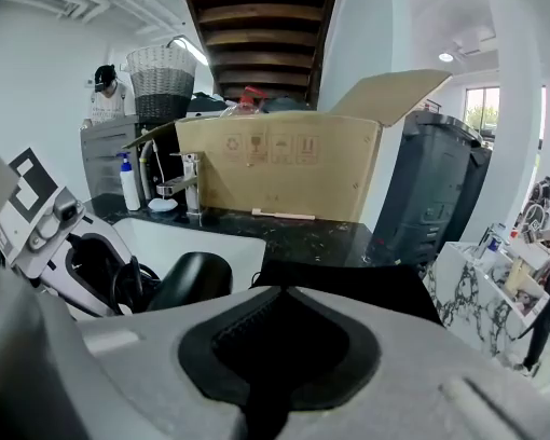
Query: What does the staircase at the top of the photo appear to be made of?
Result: Dark brown wood
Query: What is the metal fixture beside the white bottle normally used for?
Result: It is a faucet, normally used for dispensing water into a sink.
Query: Estimate the distance that separates the spot near (374, 285) and the spot at pixel (159, 237). No need to be exact.
Result: About 528 mm.
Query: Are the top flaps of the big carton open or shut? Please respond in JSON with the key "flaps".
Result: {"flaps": "open"}
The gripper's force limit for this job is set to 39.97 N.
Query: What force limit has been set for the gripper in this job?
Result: 39.97 N
